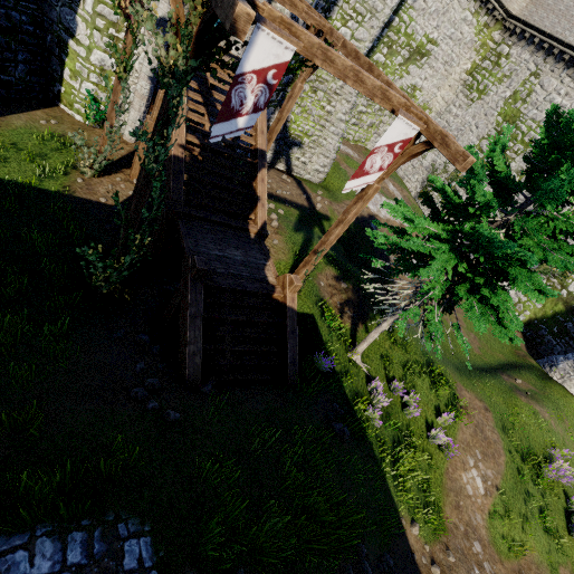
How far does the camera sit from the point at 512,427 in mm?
16023

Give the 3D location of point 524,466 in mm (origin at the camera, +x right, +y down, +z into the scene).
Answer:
(9612, 7378, 14782)

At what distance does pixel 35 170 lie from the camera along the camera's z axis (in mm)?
11904

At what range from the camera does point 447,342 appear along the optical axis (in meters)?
20.3

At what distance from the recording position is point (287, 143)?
2210 cm

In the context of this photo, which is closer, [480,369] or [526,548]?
[526,548]

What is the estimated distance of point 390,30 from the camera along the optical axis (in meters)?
29.1

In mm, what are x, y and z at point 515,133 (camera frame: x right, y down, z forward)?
(17209, -11487, 29661)

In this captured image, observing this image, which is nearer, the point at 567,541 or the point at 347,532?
the point at 347,532

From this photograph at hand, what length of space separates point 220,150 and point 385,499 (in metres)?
11.4

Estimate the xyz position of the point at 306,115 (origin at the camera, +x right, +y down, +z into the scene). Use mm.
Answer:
(1008, -9735, 21572)

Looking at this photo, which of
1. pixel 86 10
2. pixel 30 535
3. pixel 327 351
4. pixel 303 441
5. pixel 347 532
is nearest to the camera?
pixel 30 535

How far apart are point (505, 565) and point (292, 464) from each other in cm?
980

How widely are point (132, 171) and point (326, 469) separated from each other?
1282cm

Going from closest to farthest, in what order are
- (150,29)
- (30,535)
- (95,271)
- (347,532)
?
1. (30,535)
2. (150,29)
3. (347,532)
4. (95,271)

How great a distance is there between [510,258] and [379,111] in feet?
92.4

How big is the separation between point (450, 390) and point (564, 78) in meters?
25.8

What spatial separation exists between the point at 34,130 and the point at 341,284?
13567 mm

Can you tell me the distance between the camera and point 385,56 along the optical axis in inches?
1197

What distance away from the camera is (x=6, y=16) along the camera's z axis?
12.6 meters

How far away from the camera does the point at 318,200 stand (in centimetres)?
2151

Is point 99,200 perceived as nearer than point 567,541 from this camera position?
Yes

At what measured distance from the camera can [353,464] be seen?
8.87 meters
